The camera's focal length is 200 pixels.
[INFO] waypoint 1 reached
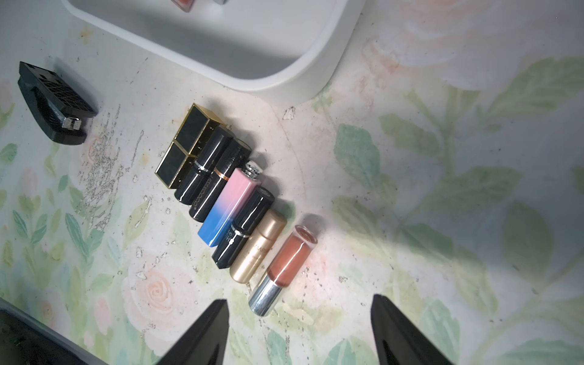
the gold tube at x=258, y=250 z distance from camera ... 17.0 centimeters
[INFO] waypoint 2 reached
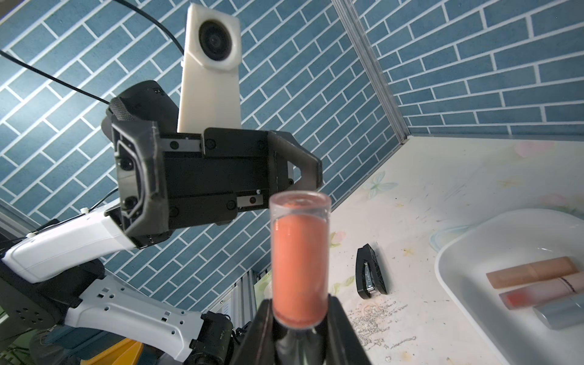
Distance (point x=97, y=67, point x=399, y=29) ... 75.2 centimeters
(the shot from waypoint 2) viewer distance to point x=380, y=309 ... 36.9 centimeters
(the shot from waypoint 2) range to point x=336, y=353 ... 6.5 centimeters
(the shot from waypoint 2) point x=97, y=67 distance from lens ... 49.0 centimeters
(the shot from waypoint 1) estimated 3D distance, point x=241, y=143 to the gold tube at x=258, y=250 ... 8.6 centimeters
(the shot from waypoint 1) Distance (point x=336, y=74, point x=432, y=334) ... 19.8 centimeters
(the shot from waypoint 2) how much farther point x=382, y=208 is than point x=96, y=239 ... 28.6 centimeters
